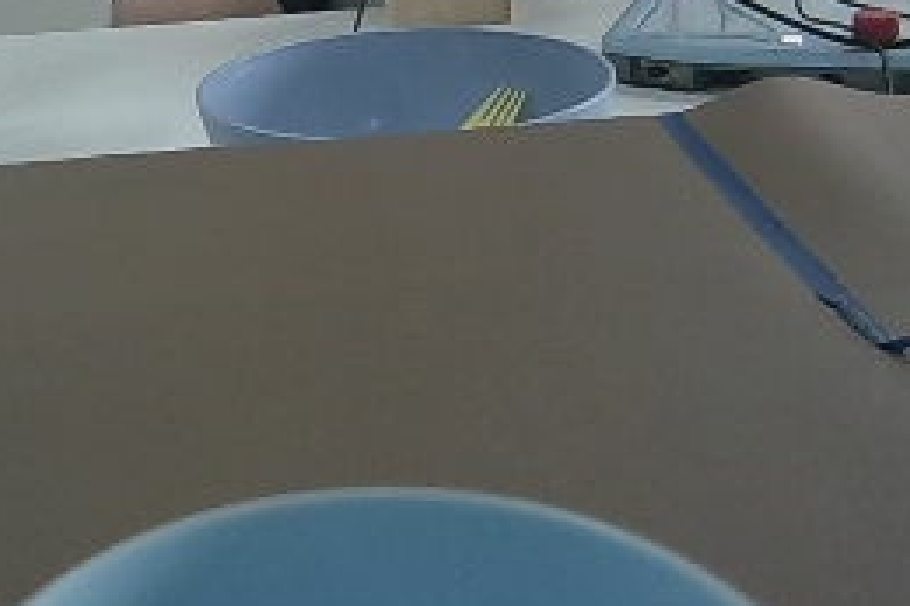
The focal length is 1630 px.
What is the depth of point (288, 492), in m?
0.402
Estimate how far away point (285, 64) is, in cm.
83.2
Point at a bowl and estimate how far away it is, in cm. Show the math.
Position in the image: (386, 82)
Opposite edges: (197, 97), (605, 63)
Apparent size = √((605 − 197)² + (97 − 63)²) = 409 px
Real size ≈ 19.6 cm
Depth = focal length × real size / apparent size = 1630 × 19.6 / 409 = 78.1 cm
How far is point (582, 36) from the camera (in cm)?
118.5
